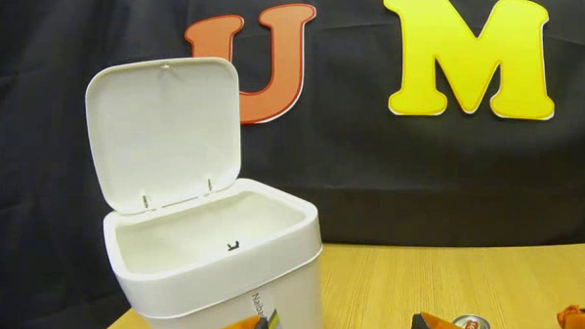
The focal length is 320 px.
What's the length of the vector from the wooden table at 388,293 to the white bin at 217,264? [cm] Just the number.
42.1
How far is the white bin at 217,264 from me, looking through this camera? [cm] Just the number.
23.1
Distance of pixel 396,322 relative to pixel 527,200? [cm] Just the number.
40.8
The wooden table at 388,293 or pixel 246,260: which one is farther away from the camera?
wooden table at 388,293
which is nearer, pixel 509,183 or pixel 396,322
pixel 396,322
Estimate the distance from the camera to pixel 531,154. [cm] Just the number.
49.7
